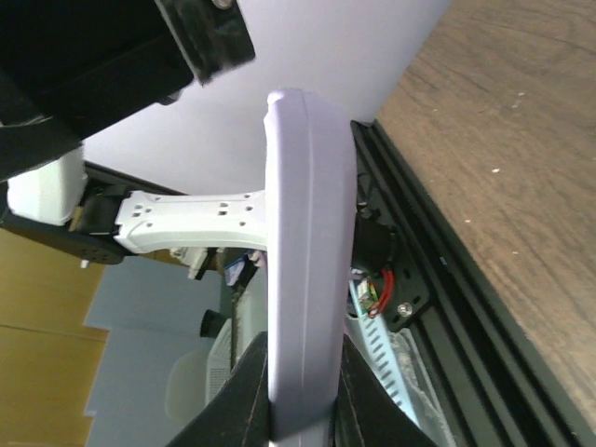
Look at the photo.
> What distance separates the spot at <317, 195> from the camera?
1.9 inches.
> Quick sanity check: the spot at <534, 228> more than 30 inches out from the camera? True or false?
False.
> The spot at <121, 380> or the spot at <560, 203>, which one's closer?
The spot at <560, 203>.
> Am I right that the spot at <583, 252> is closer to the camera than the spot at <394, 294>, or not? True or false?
True.
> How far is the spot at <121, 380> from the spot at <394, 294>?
130.7 inches.
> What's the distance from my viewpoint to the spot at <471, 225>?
14.0 inches.
